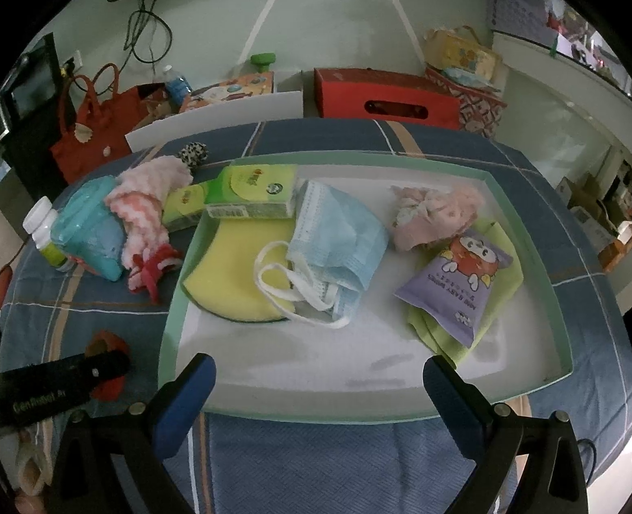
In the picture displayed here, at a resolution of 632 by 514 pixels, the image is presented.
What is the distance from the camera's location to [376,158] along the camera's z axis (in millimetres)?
245

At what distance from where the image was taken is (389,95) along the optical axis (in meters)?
0.454

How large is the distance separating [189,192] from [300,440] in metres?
0.244

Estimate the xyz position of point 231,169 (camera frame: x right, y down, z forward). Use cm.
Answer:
(-6.8, -7.1, 18.6)

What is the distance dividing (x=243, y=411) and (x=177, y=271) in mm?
134

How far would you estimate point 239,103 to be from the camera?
40.7 cm

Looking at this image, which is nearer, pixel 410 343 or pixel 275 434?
pixel 275 434

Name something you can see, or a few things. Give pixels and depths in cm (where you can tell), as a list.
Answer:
- crumpled pink cloth (435, 215): 14.3 cm
- pale green tray (555, 304)
- purple wipes packet (459, 280): 15.4 cm
- light green cloth (504, 288): 16.1 cm
- yellow sponge (228, 264): 16.1 cm
- green tissue pack (252, 190): 16.7 cm

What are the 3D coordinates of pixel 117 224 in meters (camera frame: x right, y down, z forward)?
(-0.194, -0.038, 0.188)

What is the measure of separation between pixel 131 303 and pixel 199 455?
0.146 meters

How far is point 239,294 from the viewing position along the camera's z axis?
14.9 cm

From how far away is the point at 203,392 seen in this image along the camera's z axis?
0.275 feet

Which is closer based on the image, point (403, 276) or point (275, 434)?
point (275, 434)

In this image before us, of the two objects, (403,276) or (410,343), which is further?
(403,276)

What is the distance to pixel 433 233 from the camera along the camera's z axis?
160 mm

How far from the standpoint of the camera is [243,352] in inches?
6.10

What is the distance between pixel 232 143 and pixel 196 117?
0.169 meters

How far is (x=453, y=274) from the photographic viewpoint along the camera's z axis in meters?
0.157
